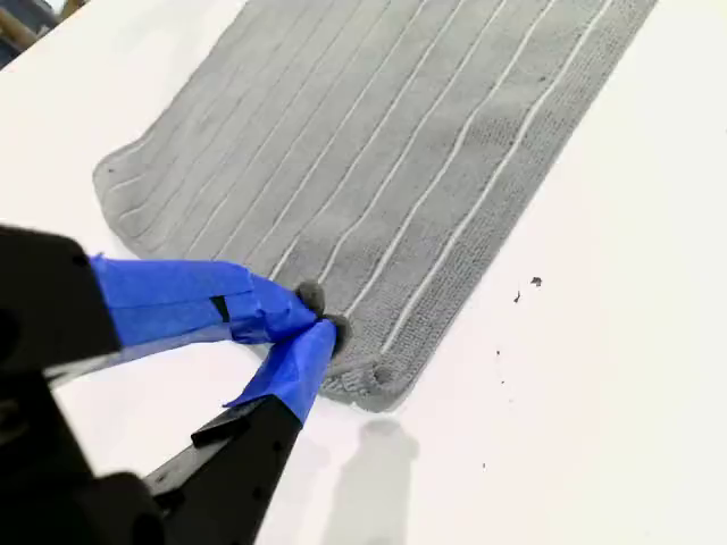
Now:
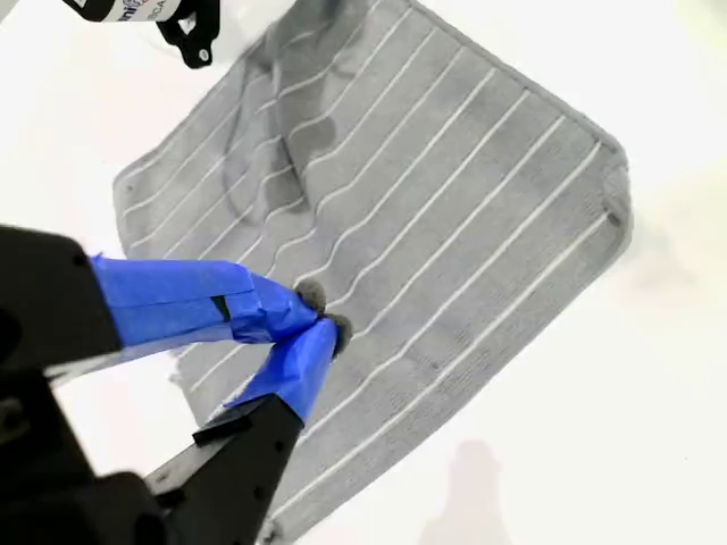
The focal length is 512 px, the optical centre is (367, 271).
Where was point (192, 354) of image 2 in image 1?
[216, 238]
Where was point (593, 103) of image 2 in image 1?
out of view
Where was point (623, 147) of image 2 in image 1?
out of view
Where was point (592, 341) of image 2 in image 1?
out of view
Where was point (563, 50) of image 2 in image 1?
out of view
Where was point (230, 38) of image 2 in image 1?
out of view
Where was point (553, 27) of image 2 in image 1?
out of view
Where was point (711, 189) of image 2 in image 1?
out of view
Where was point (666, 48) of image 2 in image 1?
out of view
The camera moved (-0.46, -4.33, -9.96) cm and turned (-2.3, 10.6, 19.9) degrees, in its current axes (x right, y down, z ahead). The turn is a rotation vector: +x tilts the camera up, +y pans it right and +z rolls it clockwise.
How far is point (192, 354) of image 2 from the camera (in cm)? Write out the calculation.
Match in image 1: (216, 238)
Lens distortion: small
Without the rotation = (216, 238) rotated by (2.3, -10.6, -19.9) degrees = (101, 289)
Parallax in x = 101 − 192 = -91 px
Pixels from centre = 101 − 367 = -266 px
Depth = (focal length × move right − pixels from centre × move ahead) ÷ parallax = (512 × (-0.46) − (-266) × (-9.96)) ÷ (-91) = (-235.52 − 2649.36) ÷ (-91) = -2884.88 ÷ (-91) = 31.7 cm
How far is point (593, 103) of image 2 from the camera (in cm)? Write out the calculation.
Match in image 1: out of view, so can't triangulate
Depth by eye ≈ 24.8 cm
